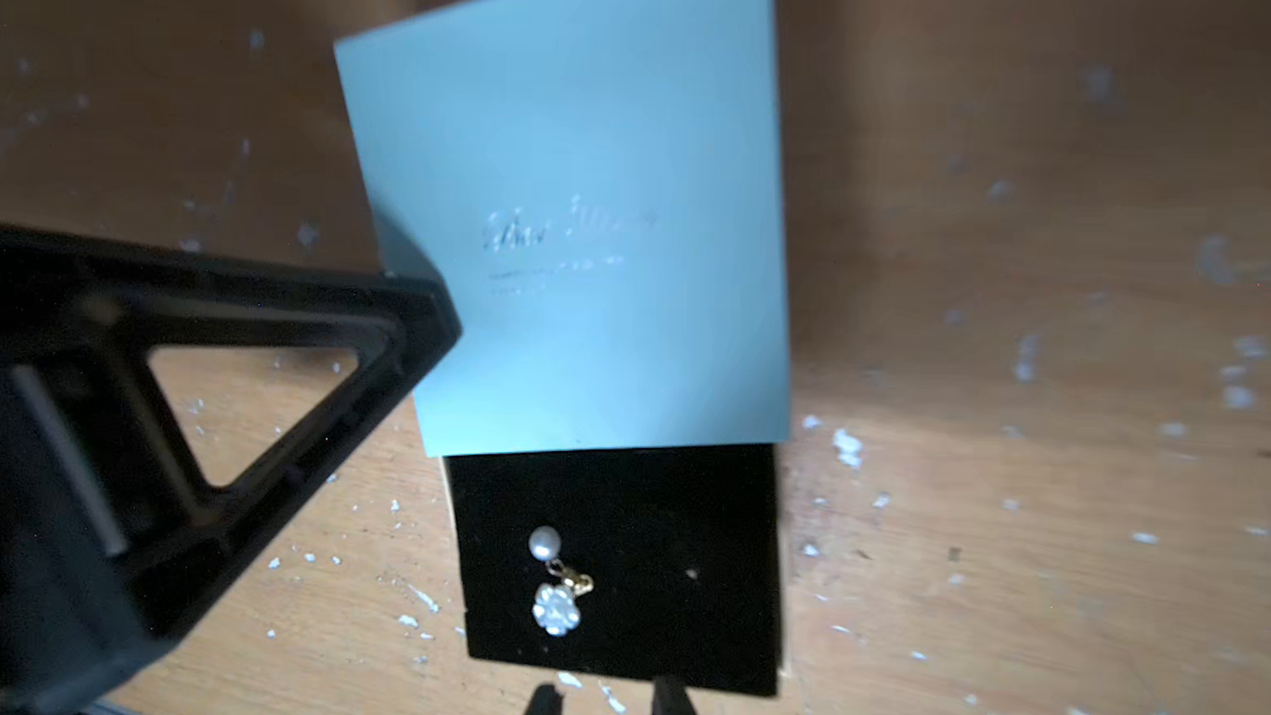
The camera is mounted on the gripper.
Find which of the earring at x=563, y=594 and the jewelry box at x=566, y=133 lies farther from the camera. The earring is more distant.
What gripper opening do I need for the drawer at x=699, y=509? It's about 0.058 meters across.
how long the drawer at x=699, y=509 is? Looks like 0.083 meters.
